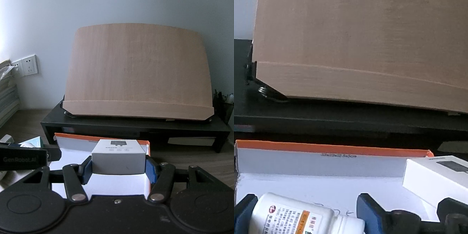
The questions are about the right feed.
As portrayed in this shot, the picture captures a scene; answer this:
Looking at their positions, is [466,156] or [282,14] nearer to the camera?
[282,14]

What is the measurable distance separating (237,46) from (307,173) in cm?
20.9

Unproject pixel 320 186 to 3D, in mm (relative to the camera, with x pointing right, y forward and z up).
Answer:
(-33, 277, -76)

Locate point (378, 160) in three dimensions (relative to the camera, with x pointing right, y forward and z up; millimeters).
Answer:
(32, 293, -49)

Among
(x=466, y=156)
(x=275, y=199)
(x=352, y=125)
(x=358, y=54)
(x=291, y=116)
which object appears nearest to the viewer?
(x=275, y=199)

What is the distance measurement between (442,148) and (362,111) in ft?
0.547

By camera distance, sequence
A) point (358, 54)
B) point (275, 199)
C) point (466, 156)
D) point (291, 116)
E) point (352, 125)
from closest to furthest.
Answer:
point (275, 199) → point (291, 116) → point (352, 125) → point (358, 54) → point (466, 156)

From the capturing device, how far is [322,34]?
0.276 m

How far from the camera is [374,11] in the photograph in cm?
29.5

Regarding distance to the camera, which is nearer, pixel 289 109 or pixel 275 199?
pixel 275 199

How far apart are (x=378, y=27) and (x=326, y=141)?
14.8 centimetres

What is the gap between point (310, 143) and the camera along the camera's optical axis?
27.1 centimetres

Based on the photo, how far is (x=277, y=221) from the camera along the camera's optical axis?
10.7cm

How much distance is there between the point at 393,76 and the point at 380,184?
0.128 m

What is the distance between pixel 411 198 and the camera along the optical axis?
30.0cm

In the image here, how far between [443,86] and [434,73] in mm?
24

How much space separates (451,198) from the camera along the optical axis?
157 mm

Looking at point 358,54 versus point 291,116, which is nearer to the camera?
point 291,116

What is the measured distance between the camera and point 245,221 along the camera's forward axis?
0.103 m

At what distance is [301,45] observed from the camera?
269 millimetres

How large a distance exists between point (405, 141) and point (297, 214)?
0.784 feet

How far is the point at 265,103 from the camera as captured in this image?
0.822 feet

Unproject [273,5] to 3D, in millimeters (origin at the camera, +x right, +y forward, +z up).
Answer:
(-80, 255, 123)
